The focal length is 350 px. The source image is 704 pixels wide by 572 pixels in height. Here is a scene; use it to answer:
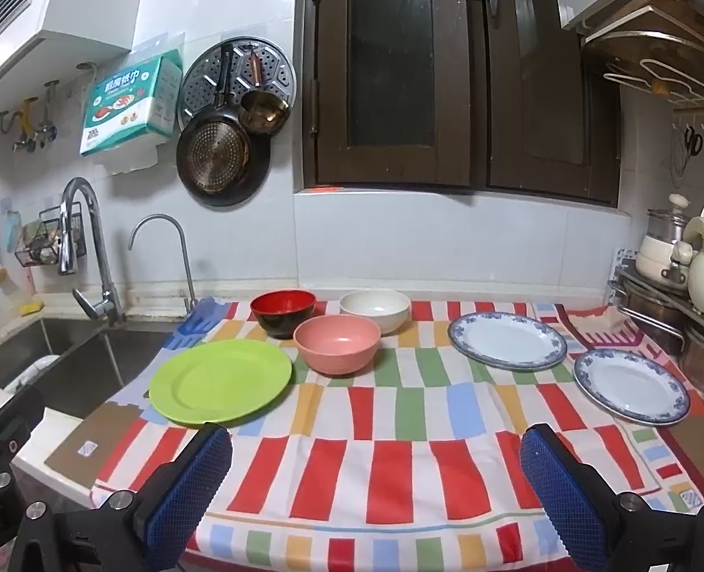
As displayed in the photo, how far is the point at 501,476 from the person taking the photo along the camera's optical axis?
295mm

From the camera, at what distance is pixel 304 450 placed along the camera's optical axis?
1.168ft

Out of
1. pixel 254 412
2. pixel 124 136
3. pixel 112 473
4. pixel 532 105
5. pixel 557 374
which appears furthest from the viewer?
pixel 532 105

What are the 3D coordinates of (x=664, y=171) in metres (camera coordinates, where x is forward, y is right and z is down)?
(0.565, 0.733, -0.302)

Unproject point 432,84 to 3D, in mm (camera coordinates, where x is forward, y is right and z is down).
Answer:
(602, 149, -400)

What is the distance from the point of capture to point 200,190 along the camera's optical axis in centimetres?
69.8

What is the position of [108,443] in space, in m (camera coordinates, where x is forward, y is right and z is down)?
(0.348, -0.325, 0.194)

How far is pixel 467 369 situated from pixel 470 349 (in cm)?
6.0

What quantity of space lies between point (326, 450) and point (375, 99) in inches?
25.95

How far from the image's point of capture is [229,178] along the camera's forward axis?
672 mm

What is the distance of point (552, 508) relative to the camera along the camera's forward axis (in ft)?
0.240

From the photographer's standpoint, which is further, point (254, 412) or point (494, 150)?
point (494, 150)

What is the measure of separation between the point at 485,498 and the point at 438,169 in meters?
0.567

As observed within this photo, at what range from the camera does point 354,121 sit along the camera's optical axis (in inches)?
27.70

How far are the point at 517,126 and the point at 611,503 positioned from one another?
79.8 centimetres

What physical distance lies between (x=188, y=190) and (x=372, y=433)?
0.651 meters

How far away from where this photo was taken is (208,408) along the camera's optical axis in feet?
1.385

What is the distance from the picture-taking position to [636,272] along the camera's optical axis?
575 mm

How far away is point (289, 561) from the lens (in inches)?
9.01

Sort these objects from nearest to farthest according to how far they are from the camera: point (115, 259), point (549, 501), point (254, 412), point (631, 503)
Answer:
point (631, 503) → point (549, 501) → point (254, 412) → point (115, 259)

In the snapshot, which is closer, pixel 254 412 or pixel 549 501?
pixel 549 501

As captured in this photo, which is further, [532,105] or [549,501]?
[532,105]

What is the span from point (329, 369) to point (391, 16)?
0.715 metres
